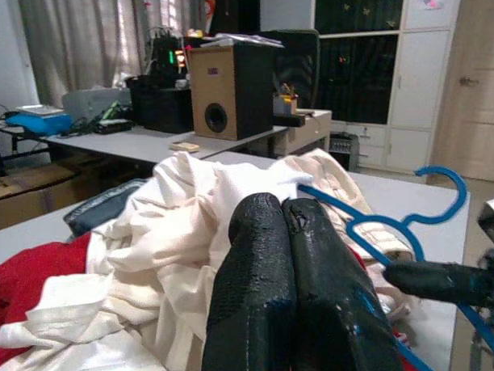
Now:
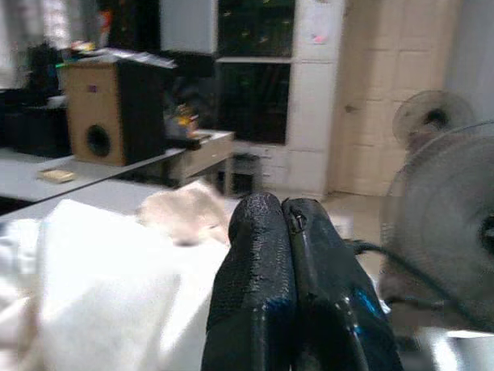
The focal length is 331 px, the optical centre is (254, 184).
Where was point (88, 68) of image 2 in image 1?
[209, 52]
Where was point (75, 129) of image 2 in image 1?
[197, 108]
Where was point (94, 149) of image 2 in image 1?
[212, 125]
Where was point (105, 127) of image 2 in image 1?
[222, 105]
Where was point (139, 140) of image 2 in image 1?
[250, 116]
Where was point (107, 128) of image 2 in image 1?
[224, 105]
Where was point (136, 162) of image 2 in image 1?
[247, 137]
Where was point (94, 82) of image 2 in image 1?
[214, 64]
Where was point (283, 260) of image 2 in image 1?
on the gripper
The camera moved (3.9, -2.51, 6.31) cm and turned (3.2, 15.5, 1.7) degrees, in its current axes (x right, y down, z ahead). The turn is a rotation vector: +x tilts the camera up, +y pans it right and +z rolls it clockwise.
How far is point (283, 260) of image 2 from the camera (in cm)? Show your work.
Match in image 1: it moves with the camera, so can't triangulate
Estimated depth ≈ 6.5 cm
